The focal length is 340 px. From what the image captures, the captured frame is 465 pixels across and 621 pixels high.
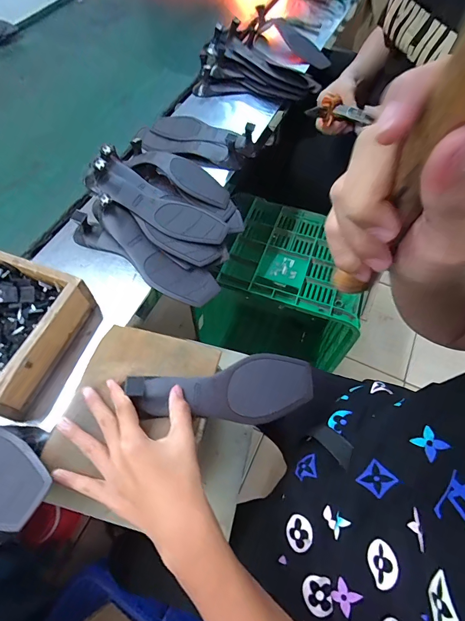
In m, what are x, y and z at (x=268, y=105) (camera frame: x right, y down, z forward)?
(0.079, -0.454, 0.750)

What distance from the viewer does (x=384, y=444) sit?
35.5cm

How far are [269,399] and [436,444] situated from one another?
0.173 metres

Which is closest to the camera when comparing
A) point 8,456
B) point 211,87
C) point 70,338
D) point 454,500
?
point 454,500

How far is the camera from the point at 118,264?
0.543 meters

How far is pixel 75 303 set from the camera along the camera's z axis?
1.450 ft

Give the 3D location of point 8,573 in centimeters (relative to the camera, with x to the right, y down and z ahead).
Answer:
(-54.6, 64.2, 82.5)

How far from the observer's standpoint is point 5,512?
317mm

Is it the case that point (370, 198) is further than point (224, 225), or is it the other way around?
point (224, 225)

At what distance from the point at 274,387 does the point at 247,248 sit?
0.477 m

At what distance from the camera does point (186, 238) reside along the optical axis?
523 millimetres

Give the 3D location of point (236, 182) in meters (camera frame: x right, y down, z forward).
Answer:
(0.010, -0.344, 0.907)

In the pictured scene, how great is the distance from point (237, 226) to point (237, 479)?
1.298 ft

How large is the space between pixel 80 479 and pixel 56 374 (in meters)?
0.160

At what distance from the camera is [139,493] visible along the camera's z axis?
1.024ft

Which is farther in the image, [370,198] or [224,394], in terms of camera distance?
[224,394]

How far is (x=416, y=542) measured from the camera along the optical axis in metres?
0.292

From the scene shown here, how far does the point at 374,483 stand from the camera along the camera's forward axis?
1.103ft

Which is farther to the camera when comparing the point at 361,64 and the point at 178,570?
the point at 361,64

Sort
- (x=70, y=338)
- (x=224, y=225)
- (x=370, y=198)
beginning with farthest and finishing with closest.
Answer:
(x=224, y=225) > (x=70, y=338) > (x=370, y=198)

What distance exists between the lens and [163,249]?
1.662 feet

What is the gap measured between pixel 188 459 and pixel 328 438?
0.173 metres

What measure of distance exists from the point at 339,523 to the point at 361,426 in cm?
11.2
